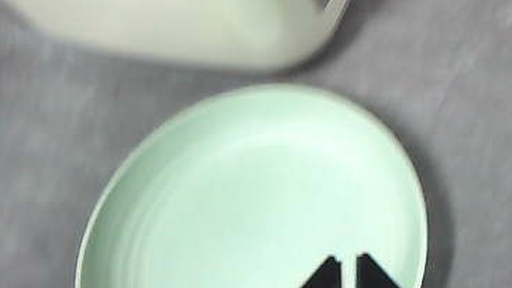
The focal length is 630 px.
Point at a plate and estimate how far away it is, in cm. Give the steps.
Position in the image: (267, 180)
Edge pixels: (77, 270), (426, 231)
Size in the image = sqrt((426 - 77)^2 + (270 - 231)^2) = 351 px
True size: about 19.8 cm
Depth = focal length * true size / size in the image = 630 * 19.8 / 351 = 35.5 cm
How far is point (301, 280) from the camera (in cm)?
35.4
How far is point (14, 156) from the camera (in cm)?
44.7
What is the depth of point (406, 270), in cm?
33.1
